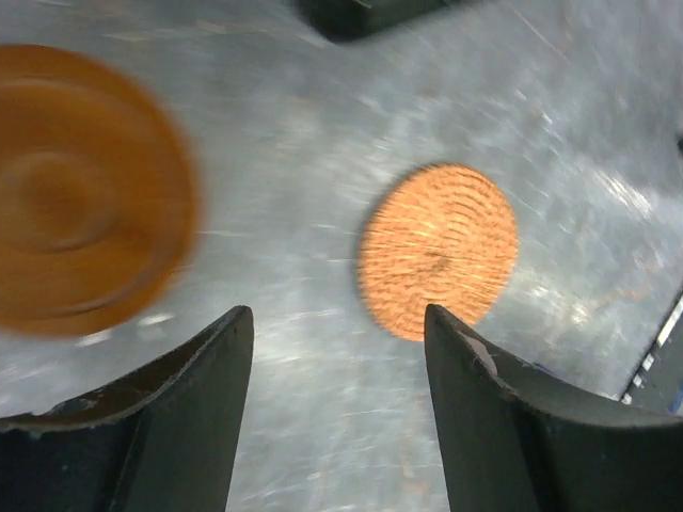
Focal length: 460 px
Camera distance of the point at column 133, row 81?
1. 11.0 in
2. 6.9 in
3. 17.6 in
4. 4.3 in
2.
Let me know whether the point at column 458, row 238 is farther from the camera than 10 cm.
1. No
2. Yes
2.
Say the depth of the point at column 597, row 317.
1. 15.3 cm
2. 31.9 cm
2.
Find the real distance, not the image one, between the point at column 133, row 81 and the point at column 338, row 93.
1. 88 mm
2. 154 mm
1.
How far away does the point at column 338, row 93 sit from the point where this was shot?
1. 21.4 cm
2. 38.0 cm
1.
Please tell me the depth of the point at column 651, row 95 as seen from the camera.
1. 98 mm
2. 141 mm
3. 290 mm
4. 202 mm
3.
